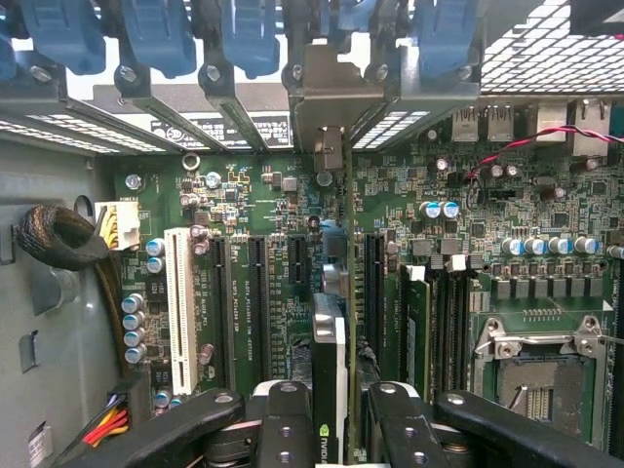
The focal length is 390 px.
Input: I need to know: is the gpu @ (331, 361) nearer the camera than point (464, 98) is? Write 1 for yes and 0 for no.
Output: 0
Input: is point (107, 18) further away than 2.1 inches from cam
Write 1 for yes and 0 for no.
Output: 1
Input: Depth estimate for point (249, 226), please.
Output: about 0.204 meters
